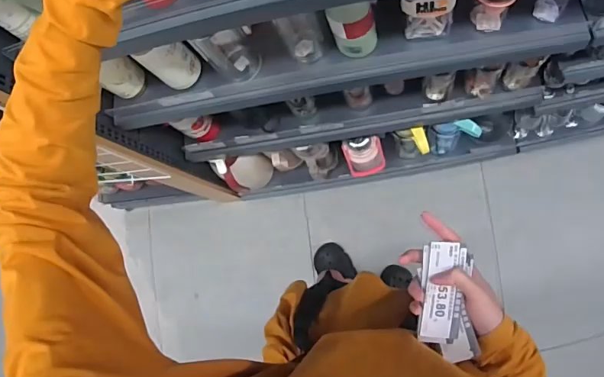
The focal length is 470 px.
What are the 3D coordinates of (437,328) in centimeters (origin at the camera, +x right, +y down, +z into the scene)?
(13.6, 14.6, 45.2)

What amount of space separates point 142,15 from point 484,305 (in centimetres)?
50.8

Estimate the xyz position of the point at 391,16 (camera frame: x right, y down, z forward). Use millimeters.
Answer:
(147, -279, 719)

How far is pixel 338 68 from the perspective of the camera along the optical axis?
0.81 m

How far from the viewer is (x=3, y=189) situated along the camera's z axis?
28.1 centimetres

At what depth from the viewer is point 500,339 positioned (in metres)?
0.44

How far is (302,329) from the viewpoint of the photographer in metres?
0.59

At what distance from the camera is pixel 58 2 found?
0.24m

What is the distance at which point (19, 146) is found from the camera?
0.28 meters

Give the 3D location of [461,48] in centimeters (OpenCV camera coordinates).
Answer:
(27.9, -23.9, 75.9)

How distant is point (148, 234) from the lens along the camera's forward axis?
5.508 ft

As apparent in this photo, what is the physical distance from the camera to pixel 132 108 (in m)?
0.82

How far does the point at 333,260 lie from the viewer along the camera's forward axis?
153.7 cm
